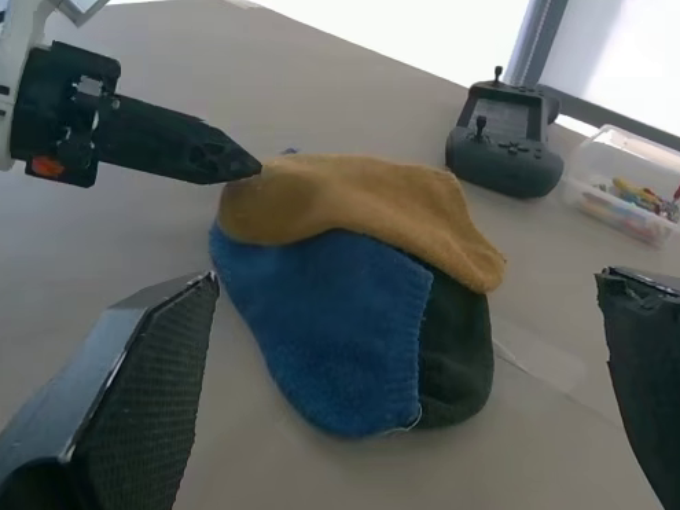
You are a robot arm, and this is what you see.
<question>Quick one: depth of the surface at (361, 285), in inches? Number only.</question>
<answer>10.2</answer>
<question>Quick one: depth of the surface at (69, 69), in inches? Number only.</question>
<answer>9.8</answer>
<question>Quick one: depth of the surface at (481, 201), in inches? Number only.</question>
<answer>17.3</answer>
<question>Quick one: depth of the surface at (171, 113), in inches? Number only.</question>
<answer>10.5</answer>
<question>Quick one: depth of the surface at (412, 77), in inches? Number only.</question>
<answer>26.5</answer>
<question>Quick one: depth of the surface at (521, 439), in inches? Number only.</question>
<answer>9.8</answer>
